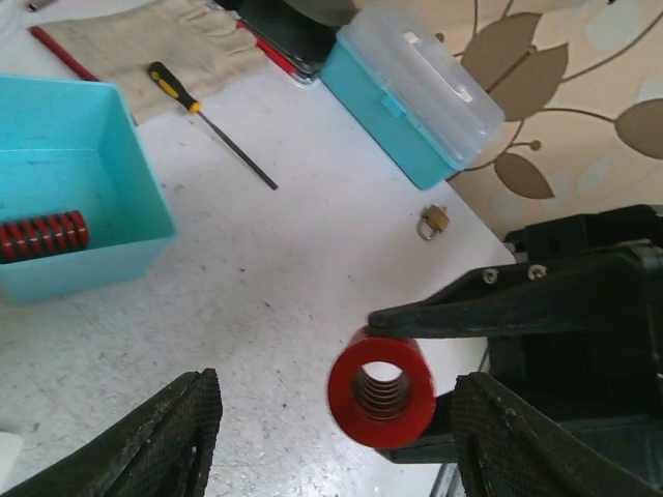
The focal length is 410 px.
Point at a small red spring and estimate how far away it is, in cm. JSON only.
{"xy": [56, 233], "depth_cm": 27.5}
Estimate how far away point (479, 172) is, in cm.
71.8
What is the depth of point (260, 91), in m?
0.527
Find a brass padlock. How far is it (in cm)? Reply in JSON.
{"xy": [433, 216], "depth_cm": 58.5}
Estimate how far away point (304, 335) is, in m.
0.385
